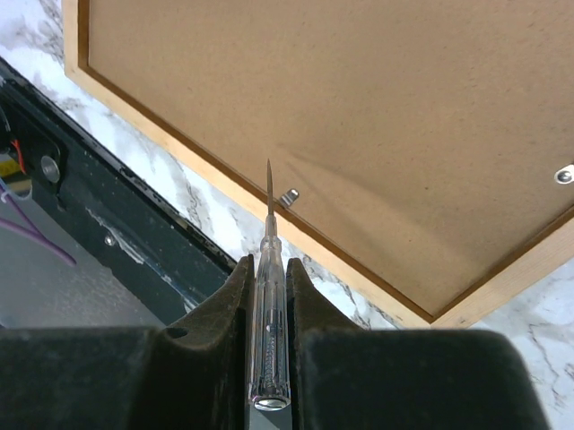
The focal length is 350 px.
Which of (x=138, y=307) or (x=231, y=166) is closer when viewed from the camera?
(x=231, y=166)

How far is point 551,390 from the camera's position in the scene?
0.218m

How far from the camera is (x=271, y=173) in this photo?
239 millimetres

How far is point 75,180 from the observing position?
14.77 inches

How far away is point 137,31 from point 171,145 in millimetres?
82

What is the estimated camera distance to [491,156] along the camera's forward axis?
174 millimetres

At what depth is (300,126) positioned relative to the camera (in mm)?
219

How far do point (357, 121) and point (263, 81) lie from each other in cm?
6.5

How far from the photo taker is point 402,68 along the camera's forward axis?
177mm

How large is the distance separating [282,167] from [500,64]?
133 millimetres

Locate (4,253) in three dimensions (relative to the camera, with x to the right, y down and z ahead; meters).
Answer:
(-0.434, 0.055, 0.528)

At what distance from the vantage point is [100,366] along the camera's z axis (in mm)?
31

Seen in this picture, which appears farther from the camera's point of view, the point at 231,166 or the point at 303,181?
the point at 231,166

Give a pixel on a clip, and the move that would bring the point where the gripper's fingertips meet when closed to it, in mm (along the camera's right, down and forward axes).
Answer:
(289, 197), offset (5, -33, 97)

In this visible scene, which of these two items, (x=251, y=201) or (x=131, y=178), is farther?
(x=131, y=178)

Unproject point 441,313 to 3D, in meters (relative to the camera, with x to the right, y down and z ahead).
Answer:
(0.095, 0.060, 0.218)

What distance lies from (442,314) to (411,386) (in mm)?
210

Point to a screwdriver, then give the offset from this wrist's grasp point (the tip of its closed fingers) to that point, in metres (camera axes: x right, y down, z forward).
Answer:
(269, 305), offset (-0.001, 0.008, -0.037)

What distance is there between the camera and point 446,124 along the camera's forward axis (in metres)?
0.178
